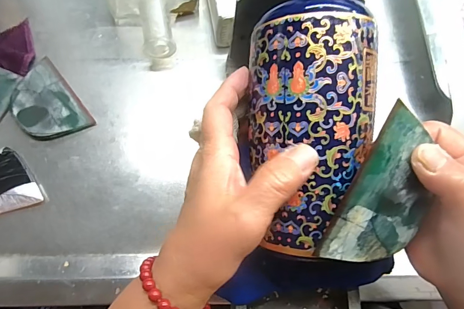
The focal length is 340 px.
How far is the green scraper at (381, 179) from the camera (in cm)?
20.4
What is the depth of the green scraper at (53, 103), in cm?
32.7
